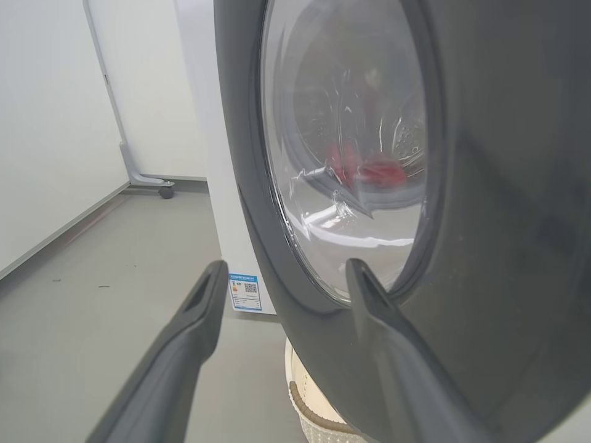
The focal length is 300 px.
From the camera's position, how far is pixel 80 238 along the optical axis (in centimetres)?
73.1

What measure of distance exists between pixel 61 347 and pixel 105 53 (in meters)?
0.957

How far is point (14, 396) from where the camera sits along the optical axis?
40.7 centimetres

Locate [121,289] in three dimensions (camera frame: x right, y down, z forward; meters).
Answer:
(-0.374, 0.146, 0.620)

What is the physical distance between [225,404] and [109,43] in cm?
113.6

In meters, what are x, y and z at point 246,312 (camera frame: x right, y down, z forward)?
(-0.104, 0.197, 0.632)

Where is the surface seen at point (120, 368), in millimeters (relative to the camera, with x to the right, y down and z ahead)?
(-299, 251, 483)

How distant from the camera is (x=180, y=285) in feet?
2.182

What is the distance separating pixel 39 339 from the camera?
491mm

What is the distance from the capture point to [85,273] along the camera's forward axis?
2.088ft

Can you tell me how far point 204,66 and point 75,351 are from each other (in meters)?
0.517

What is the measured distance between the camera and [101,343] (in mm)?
512

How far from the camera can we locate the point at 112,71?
3.316 feet

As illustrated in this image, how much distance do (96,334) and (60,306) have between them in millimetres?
108

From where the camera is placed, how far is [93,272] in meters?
0.641

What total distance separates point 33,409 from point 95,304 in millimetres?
209

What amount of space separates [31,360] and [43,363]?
2.3 centimetres

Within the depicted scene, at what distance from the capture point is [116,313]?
0.569 m
